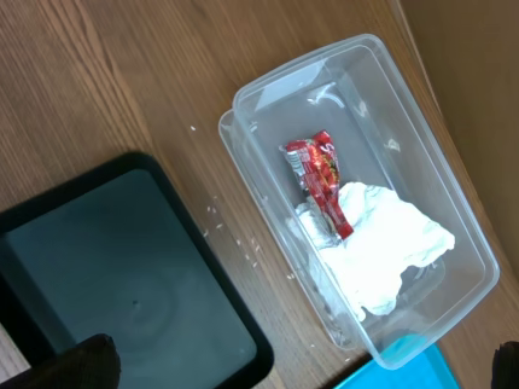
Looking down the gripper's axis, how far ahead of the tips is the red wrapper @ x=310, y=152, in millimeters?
383 millimeters
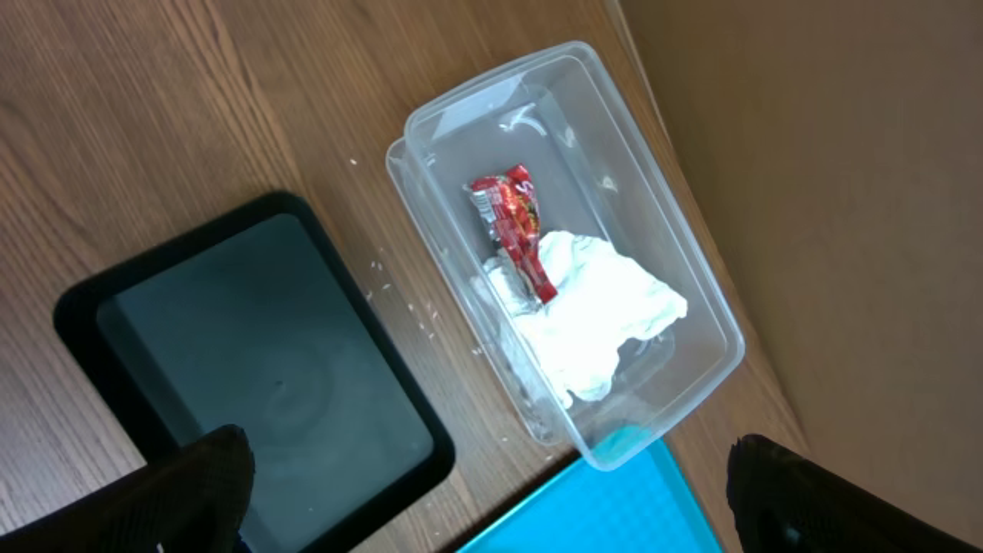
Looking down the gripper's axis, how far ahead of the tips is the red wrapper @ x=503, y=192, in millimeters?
382 millimeters
